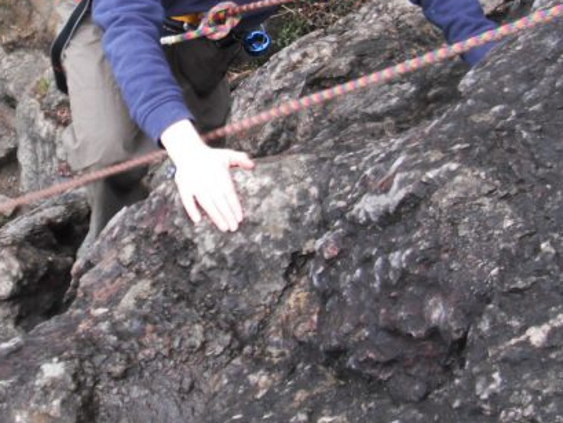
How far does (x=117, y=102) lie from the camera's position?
366 cm

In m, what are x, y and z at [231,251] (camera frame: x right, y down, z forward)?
(-0.18, 0.13, 3.09)

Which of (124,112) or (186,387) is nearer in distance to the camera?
(186,387)

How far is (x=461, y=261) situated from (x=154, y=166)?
2.01 metres

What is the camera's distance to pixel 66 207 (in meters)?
4.74

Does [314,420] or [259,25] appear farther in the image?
[259,25]

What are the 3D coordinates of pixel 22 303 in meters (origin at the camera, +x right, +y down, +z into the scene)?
(-1.14, 0.41, 3.83)

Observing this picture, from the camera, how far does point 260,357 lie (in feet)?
9.63

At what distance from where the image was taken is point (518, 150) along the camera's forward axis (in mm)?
2724

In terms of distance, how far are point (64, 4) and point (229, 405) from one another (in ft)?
21.8

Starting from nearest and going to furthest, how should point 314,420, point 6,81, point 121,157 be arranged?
point 314,420, point 121,157, point 6,81

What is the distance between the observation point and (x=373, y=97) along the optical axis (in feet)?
12.1

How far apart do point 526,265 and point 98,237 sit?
74.9 inches

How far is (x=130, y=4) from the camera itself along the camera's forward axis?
2900 mm

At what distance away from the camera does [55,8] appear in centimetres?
870

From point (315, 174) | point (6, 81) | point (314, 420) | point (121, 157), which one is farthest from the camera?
point (6, 81)

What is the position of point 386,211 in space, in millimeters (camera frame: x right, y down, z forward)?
(307, -8, 2785)

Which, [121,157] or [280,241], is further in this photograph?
[121,157]

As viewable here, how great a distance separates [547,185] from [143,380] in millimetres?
1390

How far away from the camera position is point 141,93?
277cm

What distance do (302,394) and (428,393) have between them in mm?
387

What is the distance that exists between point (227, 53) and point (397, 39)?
2.71ft

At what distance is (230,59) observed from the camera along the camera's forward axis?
164 inches
